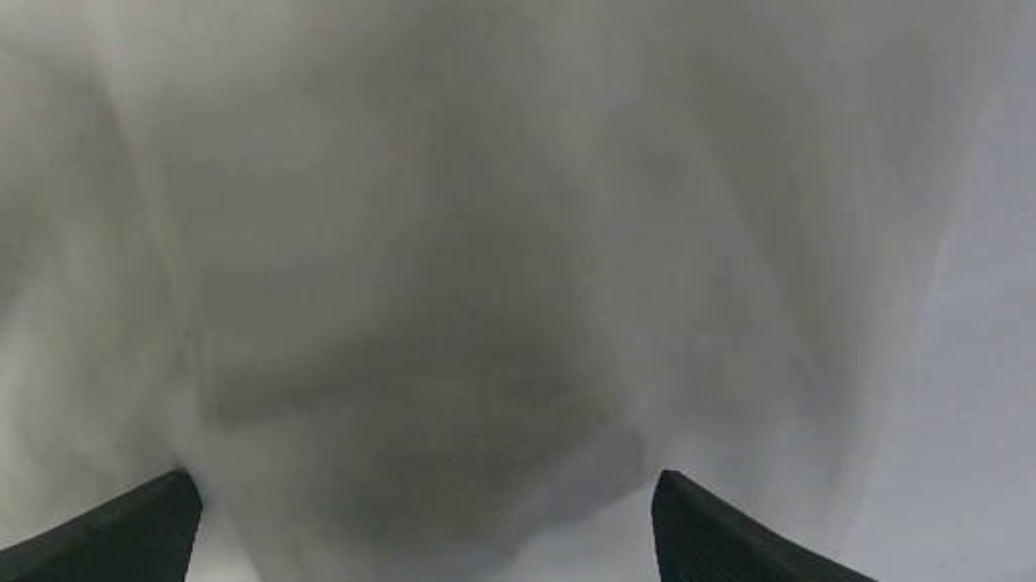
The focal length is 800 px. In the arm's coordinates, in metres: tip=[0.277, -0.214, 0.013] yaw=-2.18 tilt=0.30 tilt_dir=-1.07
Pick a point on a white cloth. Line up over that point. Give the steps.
White cloth: pixel (432, 222)
Going straight down, the gripper lands at: (419, 477)
Error right in the image: about 0.003 m
Error up in the image: about 0.053 m
Image right, in the arm's axes = (cos(yaw), sin(yaw)) = (cos(-2.18), sin(-2.18)) = (-0.572, -0.820)
Image up, in the arm's axes = (-sin(yaw), cos(yaw)) = (0.820, -0.572)
Move = error right * image right + error up * image up = 0.003 * (-0.572, -0.820) + 0.053 * (0.820, -0.572) = (0.042, -0.033) m
Target = tip + move = (0.277, -0.214) + (0.042, -0.033) = (0.319, -0.247) m
Length of the move = sqrt(0.042^2 + (-0.033)^2) = 0.053 m
Lined up before the move (within 0.02 m)? 0.053 >= 0.02, so no
